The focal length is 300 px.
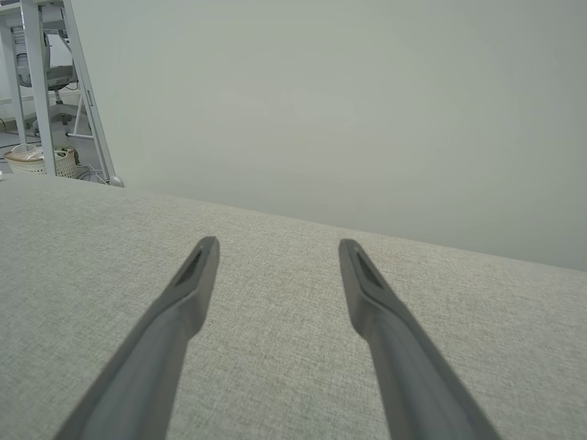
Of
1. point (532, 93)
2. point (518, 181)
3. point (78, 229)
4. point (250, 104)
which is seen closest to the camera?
point (78, 229)

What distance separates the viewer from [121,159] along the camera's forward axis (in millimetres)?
722

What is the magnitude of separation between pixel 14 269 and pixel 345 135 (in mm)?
433

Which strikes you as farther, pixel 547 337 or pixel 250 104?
pixel 250 104

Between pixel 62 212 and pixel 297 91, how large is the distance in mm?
365

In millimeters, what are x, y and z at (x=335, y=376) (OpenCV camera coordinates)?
(22, 83, 161)

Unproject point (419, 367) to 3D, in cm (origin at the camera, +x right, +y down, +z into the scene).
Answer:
(2.6, 3.1, 6.5)

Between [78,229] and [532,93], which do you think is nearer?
[78,229]

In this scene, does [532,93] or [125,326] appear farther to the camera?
[532,93]

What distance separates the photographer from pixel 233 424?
135 millimetres

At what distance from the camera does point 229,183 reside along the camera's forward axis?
0.610m

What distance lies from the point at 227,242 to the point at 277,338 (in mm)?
121

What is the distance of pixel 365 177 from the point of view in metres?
0.492

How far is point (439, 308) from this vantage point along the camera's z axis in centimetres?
21.6

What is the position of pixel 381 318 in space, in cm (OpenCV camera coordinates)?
(2.2, 2.5, 7.8)

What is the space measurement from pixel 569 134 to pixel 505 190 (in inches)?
3.61

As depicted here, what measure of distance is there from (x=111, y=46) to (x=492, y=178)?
72.6cm

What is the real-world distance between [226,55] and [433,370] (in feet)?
1.778

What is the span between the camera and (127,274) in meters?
0.223

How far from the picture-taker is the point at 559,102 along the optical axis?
0.359 meters

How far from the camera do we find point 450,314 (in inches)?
8.31

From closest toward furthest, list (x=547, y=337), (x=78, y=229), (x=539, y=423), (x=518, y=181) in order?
1. (x=539, y=423)
2. (x=547, y=337)
3. (x=78, y=229)
4. (x=518, y=181)

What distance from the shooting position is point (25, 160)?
1.217 metres
